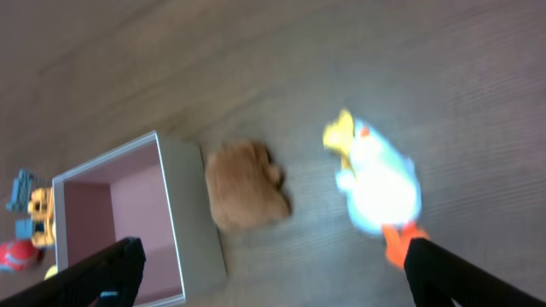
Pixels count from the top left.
1. If the white duck plush at pixel <376, 177> were dragged vertically to the bottom of the photo, would the bottom-right quarter contain it?
yes
2. If the picture were mirrored horizontally, on which side of the white duck plush at pixel <376, 177> would the brown plush at pixel <249, 205> show up, right or left?
right
